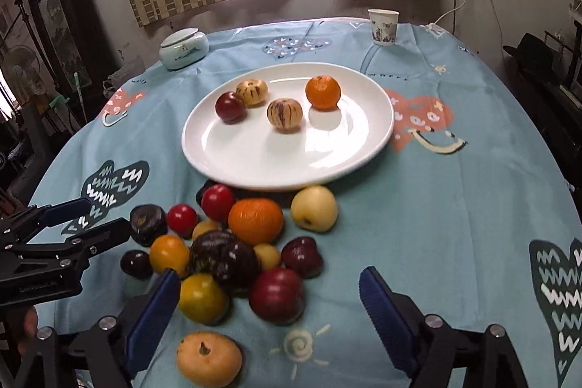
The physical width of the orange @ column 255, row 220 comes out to 45 millimeters.
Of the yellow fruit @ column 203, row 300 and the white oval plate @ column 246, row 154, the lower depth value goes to the yellow fruit.
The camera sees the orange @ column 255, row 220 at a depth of 195 millimeters.
